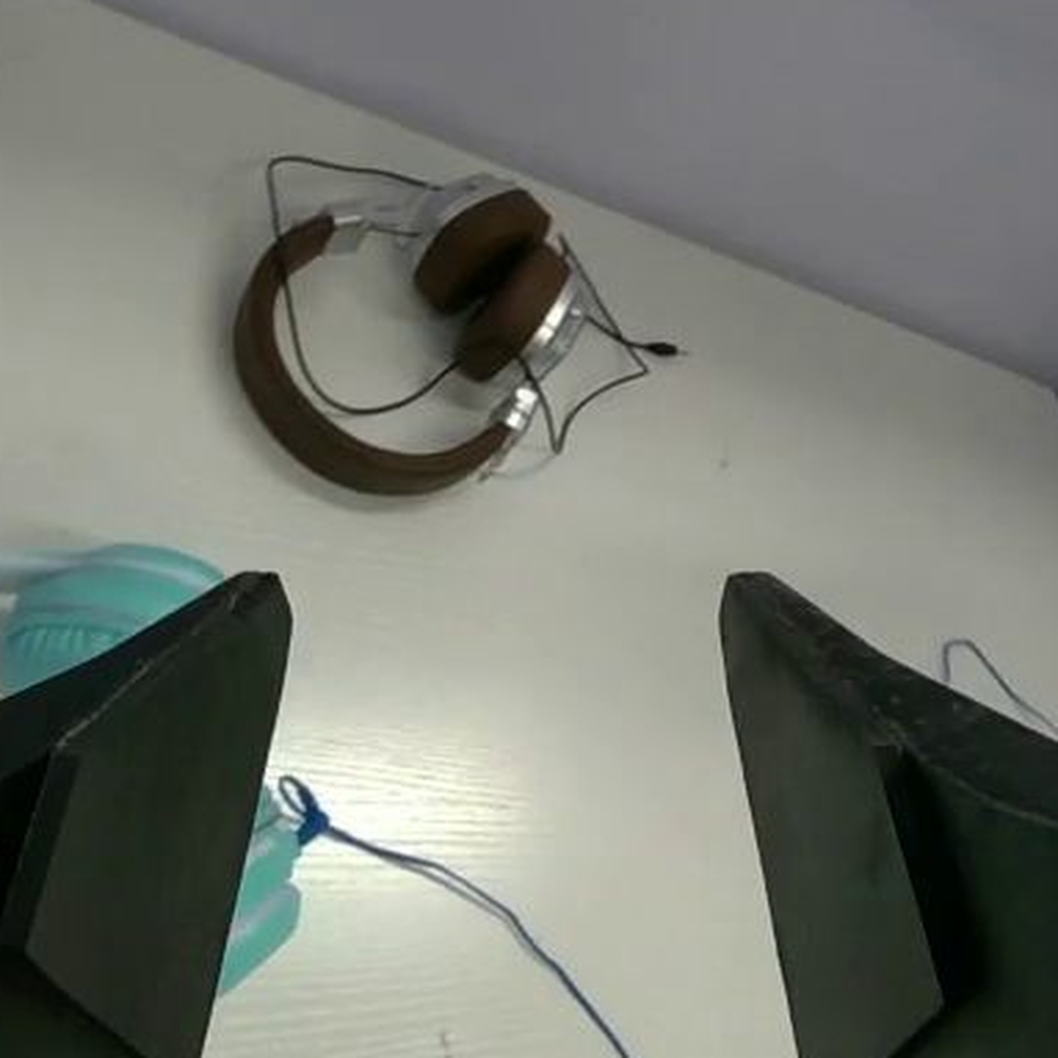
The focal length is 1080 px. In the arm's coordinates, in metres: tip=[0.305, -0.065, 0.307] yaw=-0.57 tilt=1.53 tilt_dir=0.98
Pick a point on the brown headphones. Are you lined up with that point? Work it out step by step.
Brown headphones: at (487, 263)
Where the gripper would land, going straight down: (49, 979)
Gap right in the picture ≈ 0.119 m
Gap up in the picture ≈ 0.351 m
Picture right, in the arm's axes = (cos(yaw), sin(yaw)) = (cos(-0.57), sin(-0.57)) = (0.842, -0.540)
Picture up, in the arm's axes = (-sin(yaw), cos(yaw)) = (0.540, 0.842)
Move = gap right * picture right + gap up * picture up = 0.119 * (0.842, -0.540) + 0.351 * (0.540, 0.842) = (0.290, 0.231) m
Goal = tip + move = (0.305, -0.065) + (0.290, 0.231) = (0.595, 0.166) m
Distance to move = sqrt(0.290^2 + 0.231^2) = 0.371 m
Lined up (within 0.02 m)? 0.371 >= 0.02, so no
